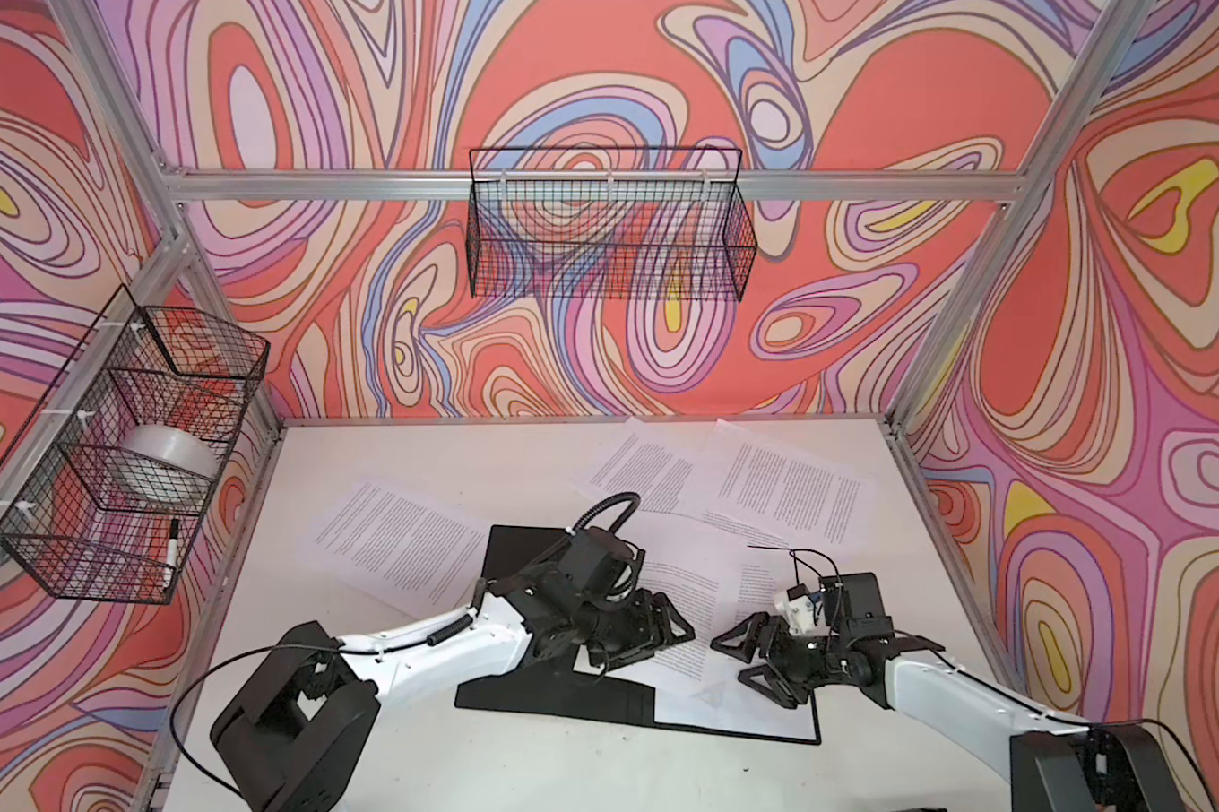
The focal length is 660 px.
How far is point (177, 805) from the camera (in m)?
0.820
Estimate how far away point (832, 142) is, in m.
0.909
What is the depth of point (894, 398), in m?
1.260
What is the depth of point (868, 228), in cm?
100.3
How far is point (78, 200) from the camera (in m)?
0.773
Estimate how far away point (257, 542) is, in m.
1.065
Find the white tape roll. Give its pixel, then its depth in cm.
(159, 467), 71.3 cm
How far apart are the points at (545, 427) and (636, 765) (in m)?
0.638
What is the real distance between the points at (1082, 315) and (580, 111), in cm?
70.2
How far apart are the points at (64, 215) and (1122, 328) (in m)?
1.246
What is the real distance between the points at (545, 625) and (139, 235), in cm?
77.9
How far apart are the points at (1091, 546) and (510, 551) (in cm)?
78.1
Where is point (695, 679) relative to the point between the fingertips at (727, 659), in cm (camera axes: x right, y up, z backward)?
-4.1, -3.0, -0.8
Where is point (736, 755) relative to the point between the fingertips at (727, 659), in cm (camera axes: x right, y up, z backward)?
0.2, -11.6, 3.6
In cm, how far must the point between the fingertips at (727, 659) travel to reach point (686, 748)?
12.9
